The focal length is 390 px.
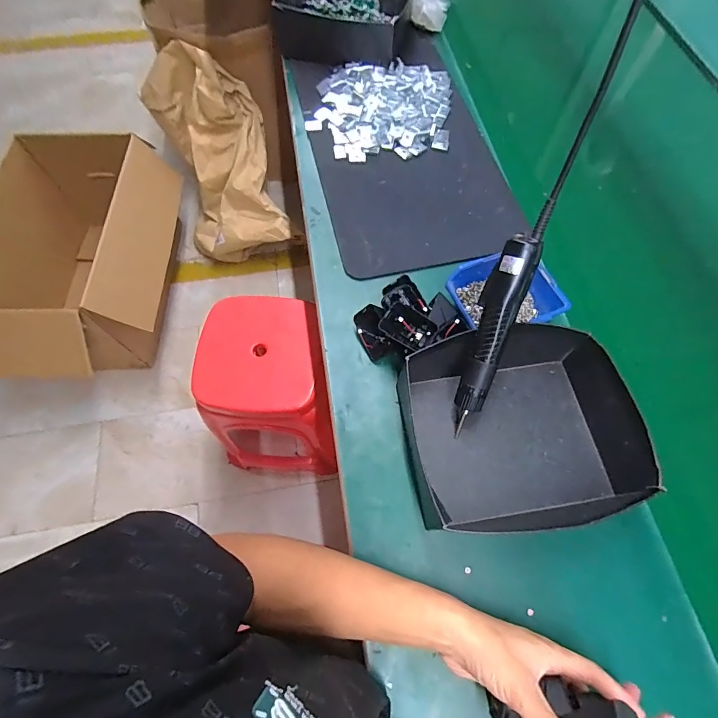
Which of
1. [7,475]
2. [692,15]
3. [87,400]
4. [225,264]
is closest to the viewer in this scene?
[692,15]

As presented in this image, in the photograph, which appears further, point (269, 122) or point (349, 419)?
point (269, 122)

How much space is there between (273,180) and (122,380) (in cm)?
92.1

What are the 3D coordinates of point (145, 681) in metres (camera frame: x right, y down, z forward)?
(-0.087, 0.132, 0.161)

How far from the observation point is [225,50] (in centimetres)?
122.7

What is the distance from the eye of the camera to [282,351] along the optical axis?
902mm

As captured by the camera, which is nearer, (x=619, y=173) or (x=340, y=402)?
(x=340, y=402)

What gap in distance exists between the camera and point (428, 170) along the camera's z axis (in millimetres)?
670

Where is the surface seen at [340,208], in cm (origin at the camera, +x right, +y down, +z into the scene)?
(-3.0, -24.8, 64.6)

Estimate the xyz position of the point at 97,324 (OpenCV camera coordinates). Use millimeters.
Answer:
(-706, -94, 1062)

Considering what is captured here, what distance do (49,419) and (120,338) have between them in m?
0.476

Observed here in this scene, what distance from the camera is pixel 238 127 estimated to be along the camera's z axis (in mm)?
1305

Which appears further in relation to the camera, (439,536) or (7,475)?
(7,475)

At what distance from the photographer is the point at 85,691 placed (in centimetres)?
14.5

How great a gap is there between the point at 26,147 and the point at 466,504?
5.148 ft

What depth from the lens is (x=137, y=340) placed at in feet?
4.064

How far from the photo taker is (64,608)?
0.565 ft

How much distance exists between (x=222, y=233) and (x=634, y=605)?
4.696 ft

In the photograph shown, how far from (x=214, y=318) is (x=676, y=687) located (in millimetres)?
895

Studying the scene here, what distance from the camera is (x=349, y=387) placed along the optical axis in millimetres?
517

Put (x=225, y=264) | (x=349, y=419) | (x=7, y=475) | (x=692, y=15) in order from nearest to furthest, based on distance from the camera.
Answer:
(x=349, y=419)
(x=692, y=15)
(x=7, y=475)
(x=225, y=264)

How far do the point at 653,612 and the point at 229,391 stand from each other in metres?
0.777

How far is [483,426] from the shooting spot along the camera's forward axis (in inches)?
19.53
